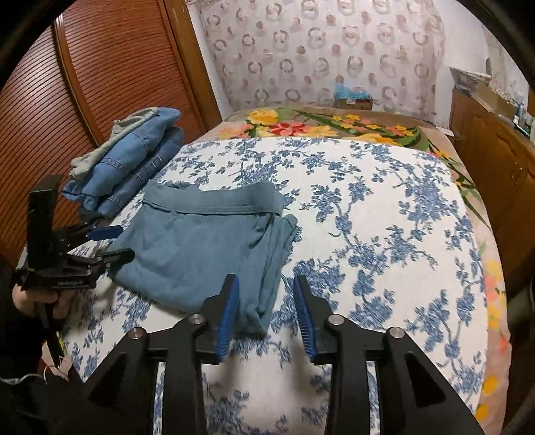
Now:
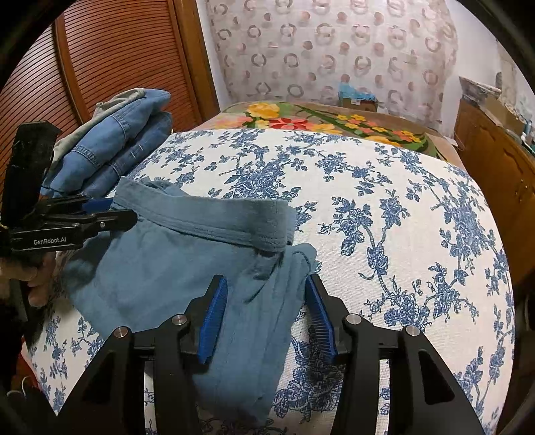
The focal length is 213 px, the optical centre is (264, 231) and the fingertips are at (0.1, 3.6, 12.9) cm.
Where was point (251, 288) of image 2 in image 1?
[254, 238]
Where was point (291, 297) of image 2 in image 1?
[280, 247]
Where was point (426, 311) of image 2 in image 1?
[384, 258]
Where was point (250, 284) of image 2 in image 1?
[253, 235]
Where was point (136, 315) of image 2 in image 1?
[171, 270]
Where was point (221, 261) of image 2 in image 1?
[233, 226]
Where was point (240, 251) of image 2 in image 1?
[245, 218]
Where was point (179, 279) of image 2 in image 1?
[203, 242]
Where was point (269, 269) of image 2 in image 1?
[265, 223]
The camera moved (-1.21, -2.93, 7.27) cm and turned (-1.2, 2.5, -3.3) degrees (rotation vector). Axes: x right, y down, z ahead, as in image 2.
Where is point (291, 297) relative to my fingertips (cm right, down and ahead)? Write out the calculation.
Match in image 1: (280, 247)
Lens distortion: small
Corrected for the turn = (280, 247) rotated by (1.2, -2.5, 3.3) degrees = (270, 243)
Disparity in y = 243 - 297 = -54 px
Pixels from centre = 243 - 231 = 12 px
Depth = (focal length * move down - pixels from centre * move ahead) / disparity = (213 * (-2.93) - 12 * 7.27) / (-54) = (-624.09 - 87.24) / (-54) = -711.33 / (-54) = 13.2 cm
Right of the camera ≈ 1.8 cm
Down from the camera ≈ 4.3 cm
Offset = (right, down, depth) - fingertips = (1.8, 4.3, 13.2) - (0.1, 3.6, 12.9) = (1.7, 0.7, 0.3) cm
Would the fingertips close on that exact spot? yes
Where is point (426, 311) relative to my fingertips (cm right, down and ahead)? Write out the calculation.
Match in image 1: (384, 258)
Lens distortion: too large to triangulate
Depth by eye ≈ 11.0 cm
Right of the camera ≈ 11.6 cm
Down from the camera ≈ 5.7 cm
Offset = (right, down, depth) - fingertips = (11.6, 5.7, 11.0) - (0.1, 3.6, 12.9) = (11.5, 2.1, -1.9) cm
Would the fingertips close on that exact spot? no
